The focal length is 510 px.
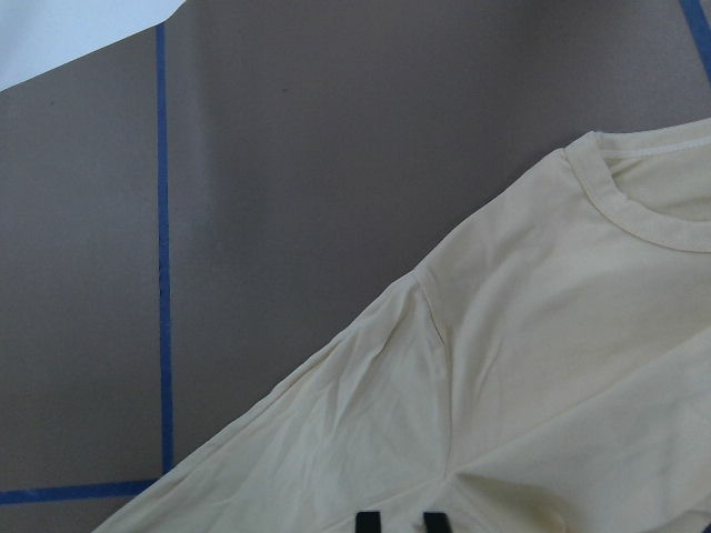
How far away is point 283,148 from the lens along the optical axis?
0.395 metres

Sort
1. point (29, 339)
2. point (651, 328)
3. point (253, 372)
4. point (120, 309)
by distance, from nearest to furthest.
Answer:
point (651, 328) → point (253, 372) → point (120, 309) → point (29, 339)

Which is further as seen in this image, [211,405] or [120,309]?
[120,309]

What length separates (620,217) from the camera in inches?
11.80

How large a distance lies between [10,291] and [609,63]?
20.43 inches

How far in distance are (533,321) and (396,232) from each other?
10.6cm

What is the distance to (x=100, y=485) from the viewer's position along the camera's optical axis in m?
0.386

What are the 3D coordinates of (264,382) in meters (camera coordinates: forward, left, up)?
(0.357, 0.064, -0.082)

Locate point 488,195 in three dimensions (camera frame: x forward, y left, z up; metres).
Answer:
(0.332, -0.085, 0.045)

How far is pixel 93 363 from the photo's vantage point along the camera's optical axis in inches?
16.31

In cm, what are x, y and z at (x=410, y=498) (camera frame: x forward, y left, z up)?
(30.2, -3.2, -13.7)

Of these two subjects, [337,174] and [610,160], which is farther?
[337,174]

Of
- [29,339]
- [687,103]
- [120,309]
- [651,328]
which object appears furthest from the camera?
[29,339]

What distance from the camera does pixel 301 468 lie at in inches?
13.13

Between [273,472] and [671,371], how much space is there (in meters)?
0.245

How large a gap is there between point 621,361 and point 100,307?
385mm

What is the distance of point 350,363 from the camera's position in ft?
1.104

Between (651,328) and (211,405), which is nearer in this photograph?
(651,328)

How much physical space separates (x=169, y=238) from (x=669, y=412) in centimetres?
36.0

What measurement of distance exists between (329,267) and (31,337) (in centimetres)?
28.3

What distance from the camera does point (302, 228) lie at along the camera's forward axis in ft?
1.226

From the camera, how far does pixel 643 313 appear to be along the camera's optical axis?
0.282 metres

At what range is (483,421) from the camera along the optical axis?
11.64 inches
